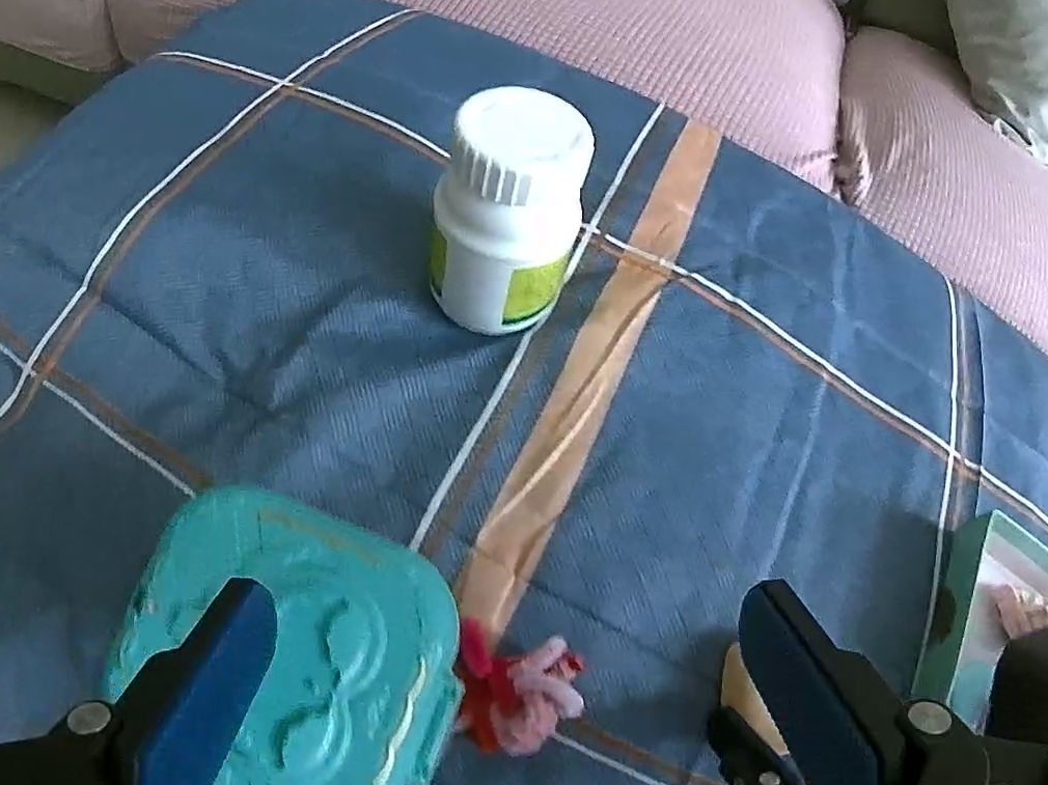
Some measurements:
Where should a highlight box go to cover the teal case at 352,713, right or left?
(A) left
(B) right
A

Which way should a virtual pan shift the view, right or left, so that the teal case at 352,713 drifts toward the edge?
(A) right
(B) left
A

